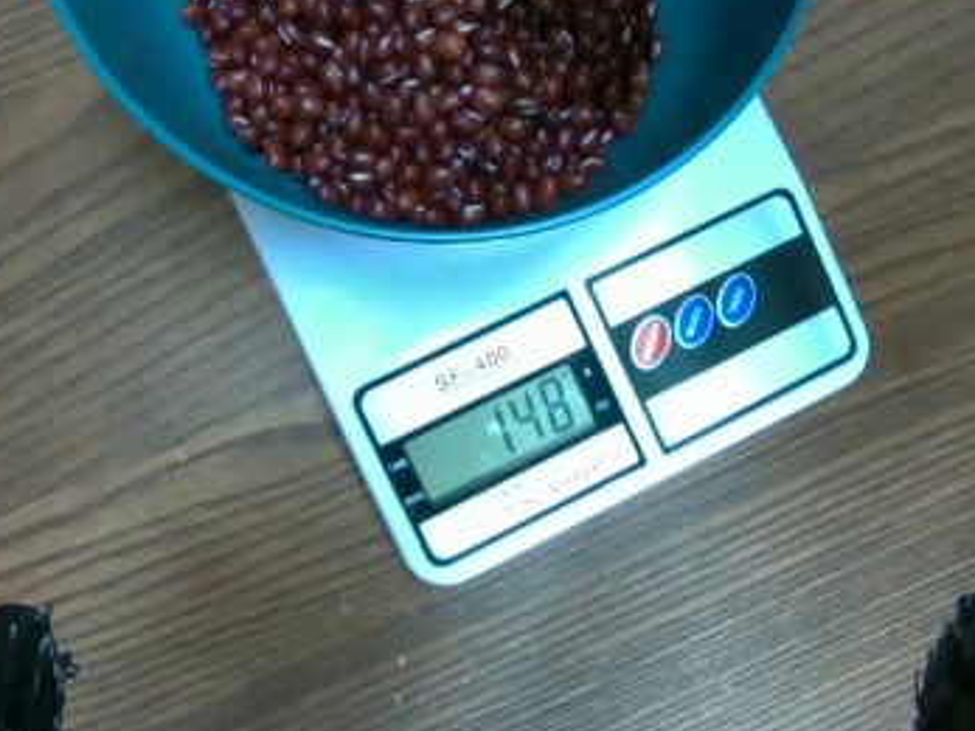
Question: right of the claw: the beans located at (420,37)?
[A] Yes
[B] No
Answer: [B]

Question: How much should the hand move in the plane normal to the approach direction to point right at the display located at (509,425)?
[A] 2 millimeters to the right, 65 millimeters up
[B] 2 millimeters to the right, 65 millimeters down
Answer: [B]

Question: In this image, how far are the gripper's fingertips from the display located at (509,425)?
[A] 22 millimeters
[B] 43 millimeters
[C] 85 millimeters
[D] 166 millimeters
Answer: [D]

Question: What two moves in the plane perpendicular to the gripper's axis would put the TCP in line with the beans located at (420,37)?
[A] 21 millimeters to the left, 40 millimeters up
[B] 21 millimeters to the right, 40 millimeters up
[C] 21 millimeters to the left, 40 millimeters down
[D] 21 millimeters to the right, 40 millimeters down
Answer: [A]

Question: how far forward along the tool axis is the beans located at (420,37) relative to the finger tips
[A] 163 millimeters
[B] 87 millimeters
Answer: [A]

